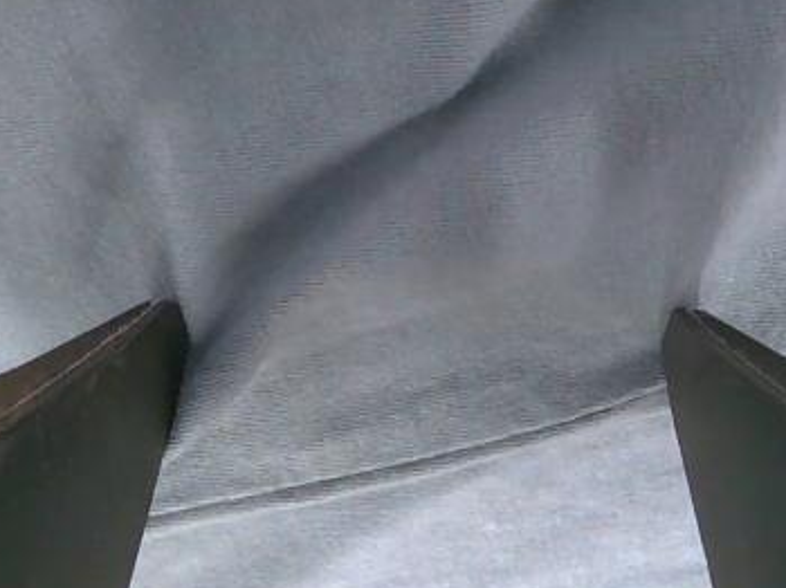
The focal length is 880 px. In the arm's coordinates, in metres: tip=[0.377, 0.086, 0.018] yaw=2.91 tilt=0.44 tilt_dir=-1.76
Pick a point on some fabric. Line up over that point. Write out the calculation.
Fabric: pixel (434, 32)
Spot straight below the gripper: (418, 319)
Error right in the picture ≈ 0.003 m
Error up in the picture ≈ 0.050 m
Picture right, in the arm's axes = (cos(yaw), sin(yaw)) = (cos(2.91), sin(2.91)) = (-0.973, 0.230)
Picture up, in the arm's axes = (-sin(yaw), cos(yaw)) = (-0.230, -0.973)
Move = error right × picture right + error up × picture up = 0.003 × (-0.973, 0.230) + 0.050 × (-0.230, -0.973) = (-0.014, -0.048) m
New position = tip + move = (0.377, 0.086) + (-0.014, -0.048) = (0.363, 0.038) m
Distance to move = √((-0.014)² + (-0.048)²) = 0.050 m
Lined up before moving (within 0.02 m)? 0.050 ≥ 0.02, so no
